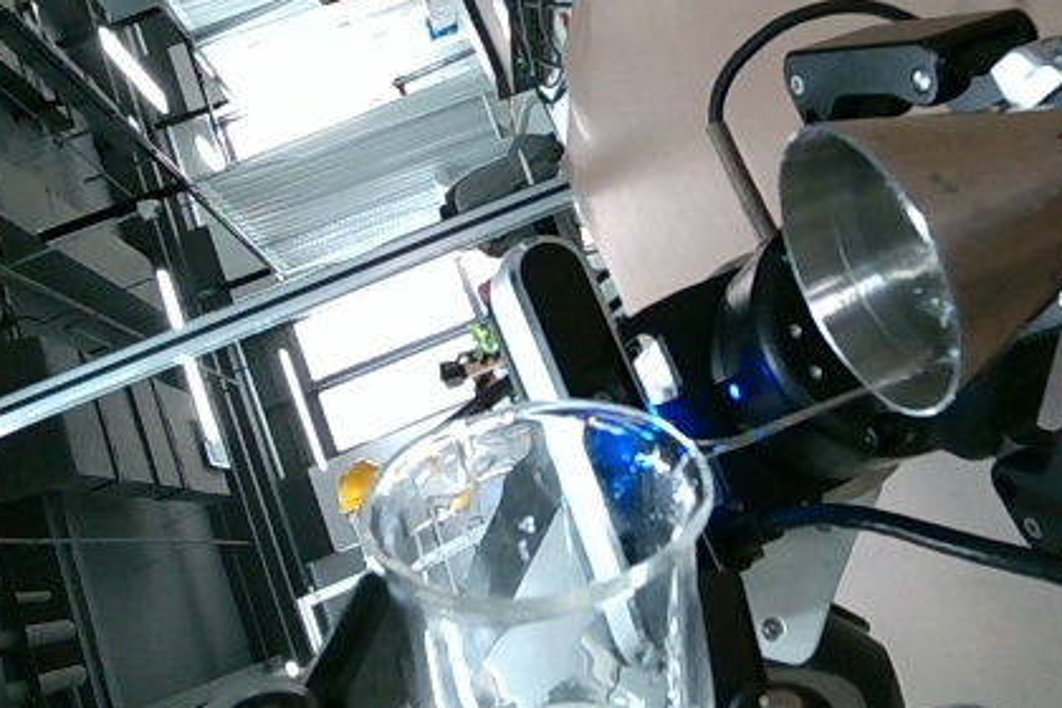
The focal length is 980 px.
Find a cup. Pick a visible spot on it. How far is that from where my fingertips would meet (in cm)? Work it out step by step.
Where the fingertips would meet: pixel (553, 613), depth ≈ 16.4 cm
Cup: pixel (529, 532), depth ≈ 16.9 cm
Ahead = object depth − fingertip depth = 16.9 − 16.4 = 0.5 cm
Right of the fingertips ≈ -0.4 cm
Down from the fingertips ≈ -1.2 cm
Distance = √(ahead² + right² + down²) = √(0.5² + (-0.4)² + (-1.2)²) = 1.4 cm
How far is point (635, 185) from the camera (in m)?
1.021
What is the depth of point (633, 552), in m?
0.166
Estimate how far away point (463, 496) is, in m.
0.164
